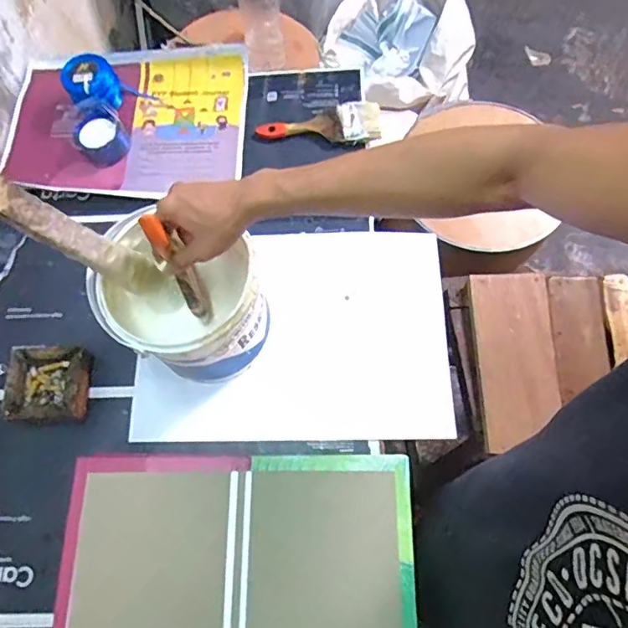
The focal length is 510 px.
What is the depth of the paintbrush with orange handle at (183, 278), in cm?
56.5
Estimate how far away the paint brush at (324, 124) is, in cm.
85.3
